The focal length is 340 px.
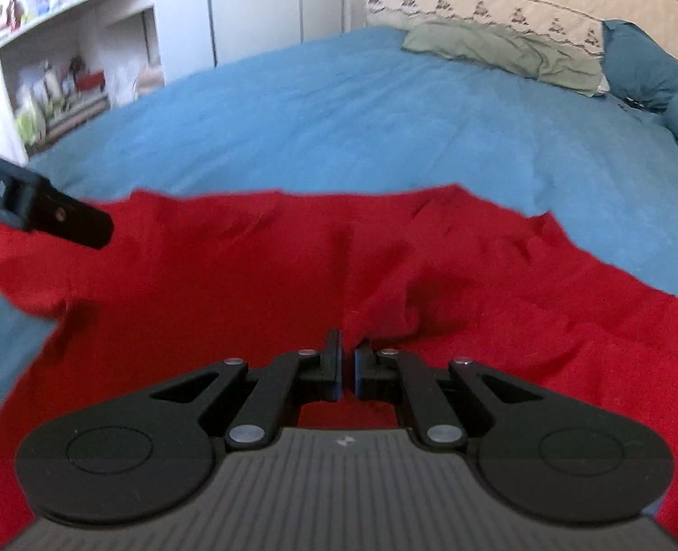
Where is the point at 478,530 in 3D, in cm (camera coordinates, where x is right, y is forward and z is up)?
(2.0, 3.5, -3.7)

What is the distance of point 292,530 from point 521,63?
1.115 m

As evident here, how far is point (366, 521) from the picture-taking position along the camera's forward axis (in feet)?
0.130

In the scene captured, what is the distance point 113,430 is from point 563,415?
9.5cm

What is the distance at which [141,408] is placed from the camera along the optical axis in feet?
0.204

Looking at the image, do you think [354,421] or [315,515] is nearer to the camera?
[315,515]

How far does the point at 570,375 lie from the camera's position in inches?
5.95

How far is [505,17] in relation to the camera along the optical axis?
2.947ft

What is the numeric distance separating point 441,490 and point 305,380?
0.173ft

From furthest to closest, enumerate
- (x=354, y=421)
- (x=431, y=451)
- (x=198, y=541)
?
(x=354, y=421), (x=431, y=451), (x=198, y=541)

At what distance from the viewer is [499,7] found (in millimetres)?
885

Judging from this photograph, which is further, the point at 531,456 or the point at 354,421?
the point at 354,421

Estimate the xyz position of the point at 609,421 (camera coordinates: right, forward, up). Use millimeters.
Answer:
(58, 50, -32)

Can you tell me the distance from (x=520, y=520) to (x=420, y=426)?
0.030 meters

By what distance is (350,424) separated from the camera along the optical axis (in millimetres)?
140

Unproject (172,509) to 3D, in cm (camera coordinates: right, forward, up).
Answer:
(-2.6, 3.9, -3.6)

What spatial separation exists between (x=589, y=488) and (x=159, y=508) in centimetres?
7.0

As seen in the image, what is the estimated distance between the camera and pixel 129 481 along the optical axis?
0.136ft

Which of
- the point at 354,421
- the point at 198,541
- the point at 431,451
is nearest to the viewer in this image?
the point at 198,541

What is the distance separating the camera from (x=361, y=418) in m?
0.141

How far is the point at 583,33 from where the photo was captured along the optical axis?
2.516ft
